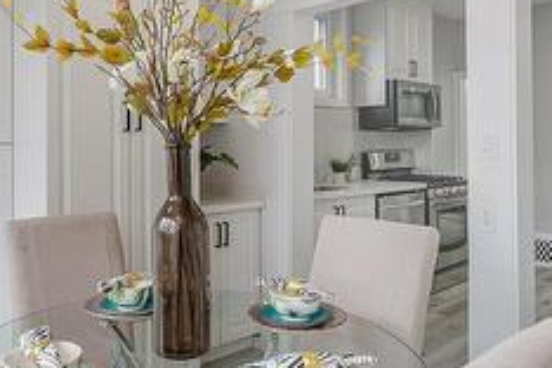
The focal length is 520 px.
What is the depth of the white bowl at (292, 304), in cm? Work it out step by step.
Edge pixels: (262, 298), (323, 302)
Actual size ≈ 18.3 cm
Size in the image = sqrt((323 - 262)^2 + (302 - 298)^2) = 61 px
Distance from the camera = focal length * actual size / size in the image = 520 * 18.3 / 61 = 156.0 cm
